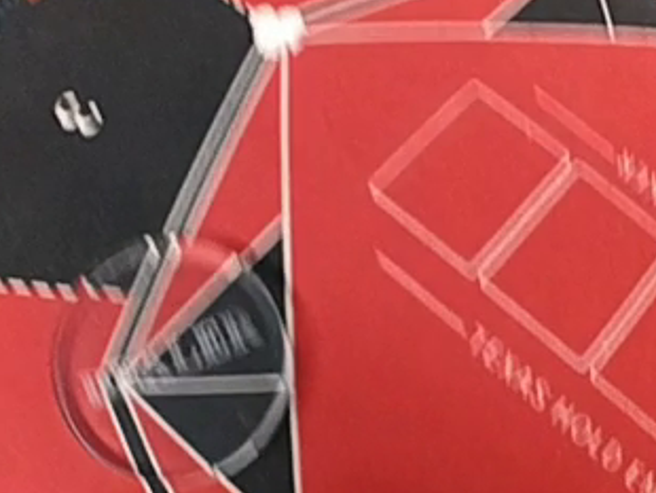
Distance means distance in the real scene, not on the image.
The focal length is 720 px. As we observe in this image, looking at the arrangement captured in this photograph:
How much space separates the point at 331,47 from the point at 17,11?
0.109 metres

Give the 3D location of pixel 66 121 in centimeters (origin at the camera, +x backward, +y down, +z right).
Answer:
(-20.3, -3.8, -7.8)

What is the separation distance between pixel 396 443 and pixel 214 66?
0.389 ft

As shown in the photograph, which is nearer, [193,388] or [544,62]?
[193,388]

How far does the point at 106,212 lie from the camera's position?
19.2cm

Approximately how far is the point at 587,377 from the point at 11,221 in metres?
0.162

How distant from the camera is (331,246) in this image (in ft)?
0.608

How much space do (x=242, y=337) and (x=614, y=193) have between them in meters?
0.107

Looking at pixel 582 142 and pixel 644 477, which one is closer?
pixel 644 477

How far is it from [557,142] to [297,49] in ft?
0.262

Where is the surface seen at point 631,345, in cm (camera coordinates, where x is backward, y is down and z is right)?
(-17.2, 2.5, 7.8)

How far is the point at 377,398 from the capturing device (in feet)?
0.562

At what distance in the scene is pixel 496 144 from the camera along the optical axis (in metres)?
0.194

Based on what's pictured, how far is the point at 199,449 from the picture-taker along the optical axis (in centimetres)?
16.9

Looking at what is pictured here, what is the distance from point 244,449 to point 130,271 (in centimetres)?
5.6

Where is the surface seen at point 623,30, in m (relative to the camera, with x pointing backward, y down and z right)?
(-0.206, -0.069, 0.091)

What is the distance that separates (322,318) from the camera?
0.587 ft

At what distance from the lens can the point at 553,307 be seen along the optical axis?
177 mm

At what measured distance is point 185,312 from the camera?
0.593 feet

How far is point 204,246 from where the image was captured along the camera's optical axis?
0.613 feet
